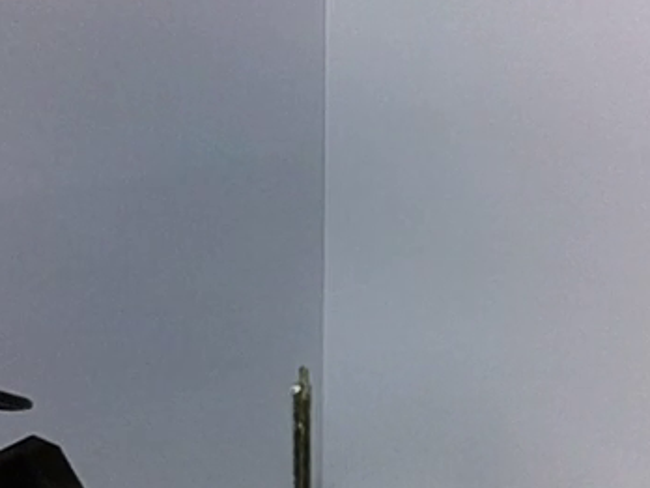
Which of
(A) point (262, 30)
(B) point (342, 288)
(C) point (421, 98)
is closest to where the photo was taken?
(C) point (421, 98)

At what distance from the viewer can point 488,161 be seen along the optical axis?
56.9 centimetres

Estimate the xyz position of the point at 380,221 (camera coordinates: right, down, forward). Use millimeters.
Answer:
(60, -25, 701)

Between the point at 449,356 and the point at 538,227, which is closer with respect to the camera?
the point at 538,227

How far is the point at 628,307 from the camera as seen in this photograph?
47.3cm

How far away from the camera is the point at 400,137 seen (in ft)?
2.139

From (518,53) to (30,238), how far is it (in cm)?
47.6

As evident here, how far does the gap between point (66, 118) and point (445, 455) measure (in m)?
0.524

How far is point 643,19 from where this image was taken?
16.54 inches

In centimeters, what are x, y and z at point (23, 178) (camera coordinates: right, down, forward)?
(-28.2, -6.5, 55.7)

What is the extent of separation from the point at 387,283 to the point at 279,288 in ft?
0.445

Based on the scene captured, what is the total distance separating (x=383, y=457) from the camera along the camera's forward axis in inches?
29.81

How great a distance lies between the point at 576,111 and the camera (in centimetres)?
48.5

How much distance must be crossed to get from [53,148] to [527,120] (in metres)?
0.432

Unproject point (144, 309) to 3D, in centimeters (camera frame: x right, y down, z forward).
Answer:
(-19.2, 6.8, 66.2)

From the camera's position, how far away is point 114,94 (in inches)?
23.38

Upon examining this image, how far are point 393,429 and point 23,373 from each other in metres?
0.421

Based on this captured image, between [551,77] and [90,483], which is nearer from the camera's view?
[551,77]

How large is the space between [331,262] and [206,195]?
0.185 meters

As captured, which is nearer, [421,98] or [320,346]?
[421,98]

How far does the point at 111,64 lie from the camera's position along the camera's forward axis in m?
0.583

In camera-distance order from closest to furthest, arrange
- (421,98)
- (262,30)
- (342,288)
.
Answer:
1. (421,98)
2. (262,30)
3. (342,288)

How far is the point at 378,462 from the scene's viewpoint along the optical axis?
767 mm
